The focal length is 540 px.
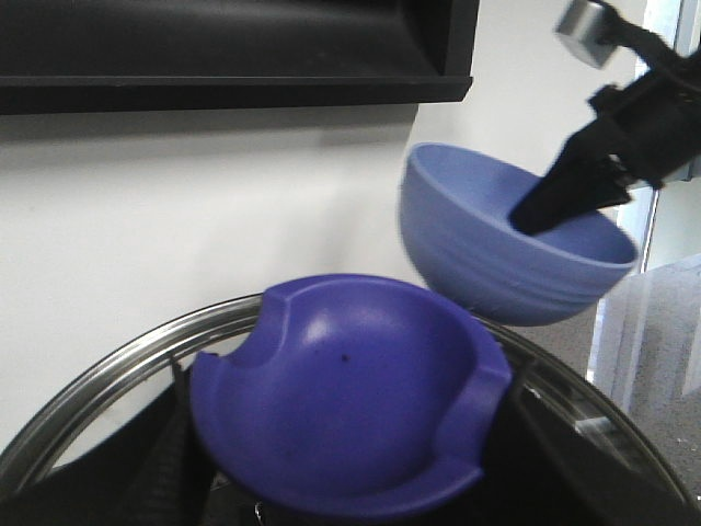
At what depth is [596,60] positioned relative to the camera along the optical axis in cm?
37.8

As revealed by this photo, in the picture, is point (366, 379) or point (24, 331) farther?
point (24, 331)

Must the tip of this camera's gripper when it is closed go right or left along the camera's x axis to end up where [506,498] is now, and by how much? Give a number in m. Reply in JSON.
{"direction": "right", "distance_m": 0.027}

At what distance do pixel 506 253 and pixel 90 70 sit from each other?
0.944ft

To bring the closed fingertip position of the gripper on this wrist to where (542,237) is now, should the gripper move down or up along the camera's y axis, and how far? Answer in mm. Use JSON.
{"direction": "up", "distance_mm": 36}

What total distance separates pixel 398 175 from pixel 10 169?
14.11 inches

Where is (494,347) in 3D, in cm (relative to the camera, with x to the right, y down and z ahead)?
(2.9, 2.2, 11.0)

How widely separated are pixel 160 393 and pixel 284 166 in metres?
0.437

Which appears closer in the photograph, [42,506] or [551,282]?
[42,506]

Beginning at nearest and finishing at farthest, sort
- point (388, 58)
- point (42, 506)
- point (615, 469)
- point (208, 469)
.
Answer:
point (42, 506) < point (615, 469) < point (208, 469) < point (388, 58)

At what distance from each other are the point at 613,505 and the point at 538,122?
2.193 ft

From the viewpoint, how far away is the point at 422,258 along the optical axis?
325 mm

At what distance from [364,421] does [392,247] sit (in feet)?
1.678

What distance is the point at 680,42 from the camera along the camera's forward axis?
4.610 ft

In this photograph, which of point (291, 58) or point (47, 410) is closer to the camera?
point (47, 410)

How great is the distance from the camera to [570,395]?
0.648 ft

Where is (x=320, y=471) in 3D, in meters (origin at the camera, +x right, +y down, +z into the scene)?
(-0.005, 0.040, 0.095)

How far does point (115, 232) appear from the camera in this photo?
0.452m

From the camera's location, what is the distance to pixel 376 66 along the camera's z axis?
0.481 meters

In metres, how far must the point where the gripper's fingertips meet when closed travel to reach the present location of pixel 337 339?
0.012

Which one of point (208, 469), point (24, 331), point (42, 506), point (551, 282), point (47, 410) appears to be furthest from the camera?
point (24, 331)

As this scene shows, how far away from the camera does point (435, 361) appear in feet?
0.373

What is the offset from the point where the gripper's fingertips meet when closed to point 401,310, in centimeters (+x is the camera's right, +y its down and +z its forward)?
(1.2, -1.7, 0.7)

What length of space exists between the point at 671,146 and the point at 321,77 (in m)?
0.255

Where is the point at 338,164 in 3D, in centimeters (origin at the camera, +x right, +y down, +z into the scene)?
(-1.2, -7.8, 55.0)

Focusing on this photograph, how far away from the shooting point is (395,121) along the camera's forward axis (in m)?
0.574

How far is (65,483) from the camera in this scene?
6.5 centimetres
